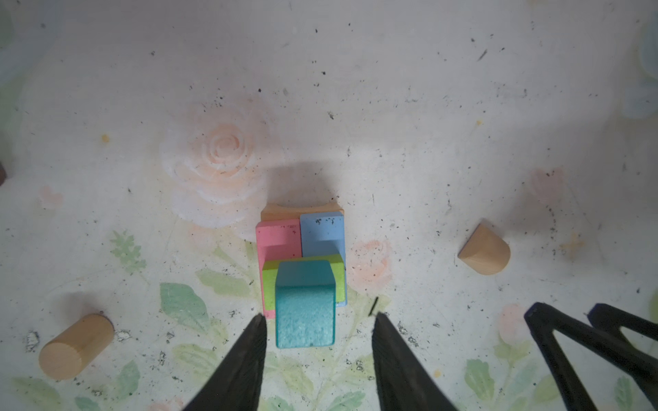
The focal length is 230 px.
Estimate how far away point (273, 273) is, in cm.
13.8
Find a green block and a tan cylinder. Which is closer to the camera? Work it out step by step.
Green block: at (268, 284), depth ≈ 13.9 cm
Tan cylinder: at (76, 347), depth ≈ 16.5 cm
Comparison: 13.9 < 16.5
Answer: green block
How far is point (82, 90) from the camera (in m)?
0.168
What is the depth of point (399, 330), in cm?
21.7
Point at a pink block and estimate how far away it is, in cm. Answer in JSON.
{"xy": [278, 238], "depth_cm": 14.9}
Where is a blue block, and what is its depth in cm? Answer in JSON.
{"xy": [322, 231], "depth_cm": 15.1}
